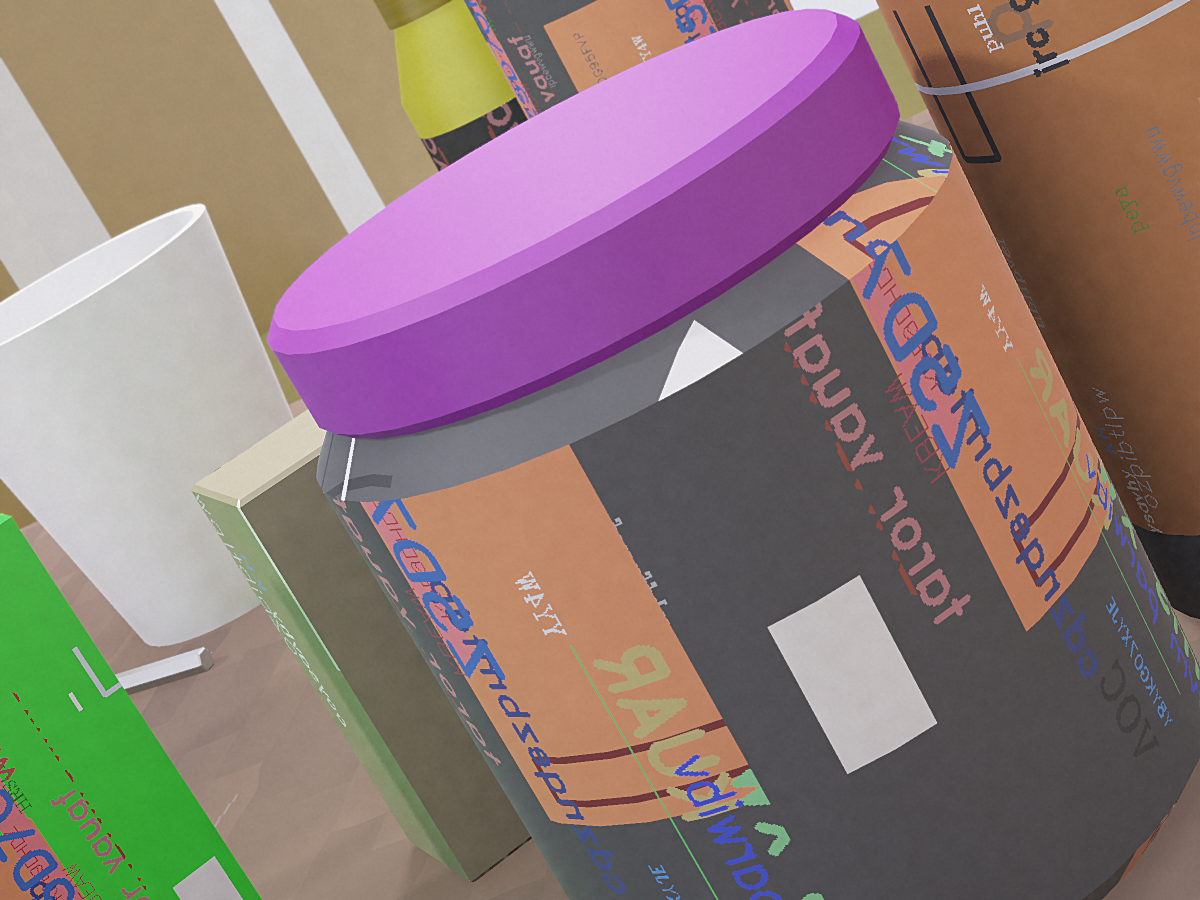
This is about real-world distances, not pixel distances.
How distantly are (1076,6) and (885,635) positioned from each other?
8.4 centimetres

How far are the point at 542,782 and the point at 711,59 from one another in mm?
92

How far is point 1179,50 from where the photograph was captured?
278 millimetres

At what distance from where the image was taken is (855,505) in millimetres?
245

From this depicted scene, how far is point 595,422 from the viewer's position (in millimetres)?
239

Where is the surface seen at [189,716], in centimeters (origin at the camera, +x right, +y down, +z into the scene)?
(-9.1, 5.9, 49.8)

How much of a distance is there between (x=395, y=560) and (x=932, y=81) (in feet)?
0.32

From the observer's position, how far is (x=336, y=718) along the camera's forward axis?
37.1cm

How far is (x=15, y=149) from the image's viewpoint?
3.59 meters

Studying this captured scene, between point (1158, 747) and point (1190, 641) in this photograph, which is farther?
point (1190, 641)

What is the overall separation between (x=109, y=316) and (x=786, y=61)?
11.38 inches

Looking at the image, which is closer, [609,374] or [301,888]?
[609,374]

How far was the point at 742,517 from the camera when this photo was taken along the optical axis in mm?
242

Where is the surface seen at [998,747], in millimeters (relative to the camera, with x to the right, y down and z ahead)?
(45, 34, 255)

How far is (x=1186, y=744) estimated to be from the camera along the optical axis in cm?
27.4

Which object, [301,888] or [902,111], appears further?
[902,111]

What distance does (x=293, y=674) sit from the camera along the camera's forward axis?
489 millimetres
